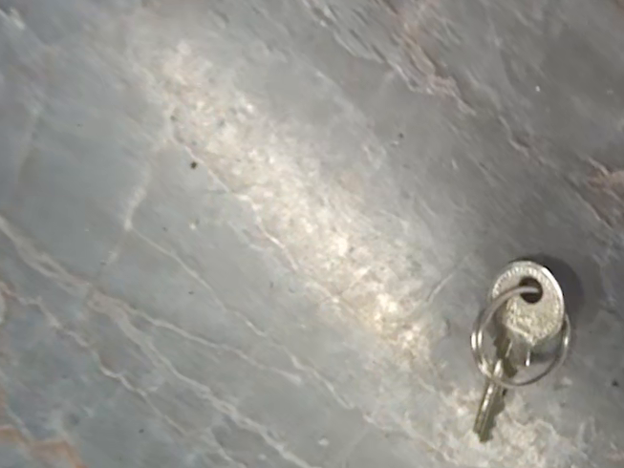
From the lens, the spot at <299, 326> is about 14.6 centimetres away.
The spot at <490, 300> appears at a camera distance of 13.0 centimetres.
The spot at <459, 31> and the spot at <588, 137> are 3.1 centimetres apart.
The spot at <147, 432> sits 16.4 centimetres from the camera.
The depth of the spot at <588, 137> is 11.6 centimetres.
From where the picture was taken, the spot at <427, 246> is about 13.2 centimetres away.
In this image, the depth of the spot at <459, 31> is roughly 12.1 centimetres.
